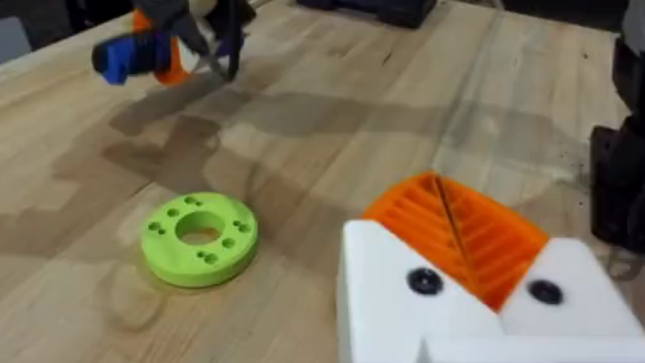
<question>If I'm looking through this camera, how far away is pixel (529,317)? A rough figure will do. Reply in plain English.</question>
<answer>The distance between the lens and pixel (529,317) is 0.11m.</answer>
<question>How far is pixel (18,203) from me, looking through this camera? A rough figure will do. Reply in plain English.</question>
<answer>The depth of pixel (18,203) is 0.40m.</answer>
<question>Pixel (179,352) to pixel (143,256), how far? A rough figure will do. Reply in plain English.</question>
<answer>The distance separating pixel (179,352) and pixel (143,256) is roughly 0.09m.</answer>
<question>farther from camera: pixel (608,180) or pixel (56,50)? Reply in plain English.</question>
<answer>In terms of distance to the camera, between pixel (608,180) and pixel (56,50) the larger belongs to pixel (56,50).</answer>
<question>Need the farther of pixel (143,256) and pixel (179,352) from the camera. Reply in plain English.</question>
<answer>Of pixel (143,256) and pixel (179,352), the more remote from the camera is pixel (143,256).</answer>
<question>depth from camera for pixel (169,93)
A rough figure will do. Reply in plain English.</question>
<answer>Measured from the camera, pixel (169,93) is 0.56m away.</answer>
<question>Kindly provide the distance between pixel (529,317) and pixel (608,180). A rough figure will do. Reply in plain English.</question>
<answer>As the crow flies, pixel (529,317) to pixel (608,180) is 0.43m.</answer>
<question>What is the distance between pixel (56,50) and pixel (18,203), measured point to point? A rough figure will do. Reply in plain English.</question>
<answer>The distance separating pixel (56,50) and pixel (18,203) is roughly 0.32m.</answer>
